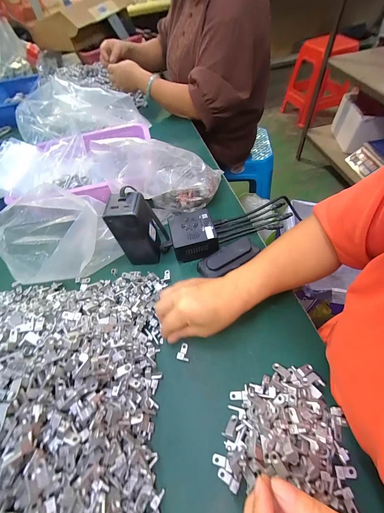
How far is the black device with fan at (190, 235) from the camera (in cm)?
41.4
